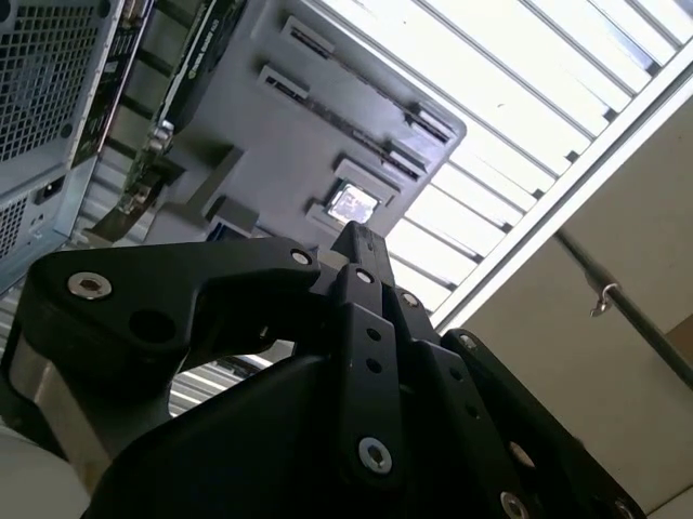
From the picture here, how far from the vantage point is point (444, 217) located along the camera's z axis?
38.6 cm

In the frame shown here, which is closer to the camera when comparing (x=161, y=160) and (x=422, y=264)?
(x=161, y=160)

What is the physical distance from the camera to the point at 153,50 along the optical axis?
315mm

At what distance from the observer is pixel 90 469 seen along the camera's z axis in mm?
62

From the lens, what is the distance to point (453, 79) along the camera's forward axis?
325 millimetres

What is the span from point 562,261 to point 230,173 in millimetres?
1263

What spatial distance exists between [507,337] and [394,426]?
1.555 metres

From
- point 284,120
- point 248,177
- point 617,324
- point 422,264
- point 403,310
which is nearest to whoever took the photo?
point 403,310

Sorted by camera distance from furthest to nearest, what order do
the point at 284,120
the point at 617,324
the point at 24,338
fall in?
the point at 617,324 → the point at 284,120 → the point at 24,338

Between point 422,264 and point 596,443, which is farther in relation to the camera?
point 596,443

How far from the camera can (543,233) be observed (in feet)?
1.277

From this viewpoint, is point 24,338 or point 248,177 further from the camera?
point 248,177

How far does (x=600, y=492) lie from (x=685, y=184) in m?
1.392

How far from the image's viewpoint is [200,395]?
1.661 feet

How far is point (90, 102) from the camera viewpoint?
28.3 centimetres

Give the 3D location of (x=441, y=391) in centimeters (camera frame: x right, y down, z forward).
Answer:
(1.9, 2.6, 8.4)

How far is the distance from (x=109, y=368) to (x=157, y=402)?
0.011 m

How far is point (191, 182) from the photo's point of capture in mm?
362

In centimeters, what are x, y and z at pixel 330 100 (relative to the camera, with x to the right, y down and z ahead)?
(-1.1, -12.1, 32.4)

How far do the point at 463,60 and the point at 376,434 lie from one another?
0.318 m

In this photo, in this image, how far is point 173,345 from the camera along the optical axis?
0.224 feet

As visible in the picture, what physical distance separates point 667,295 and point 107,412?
5.459ft

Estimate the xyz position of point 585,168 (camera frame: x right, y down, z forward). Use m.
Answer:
(0.202, -0.077, 0.359)
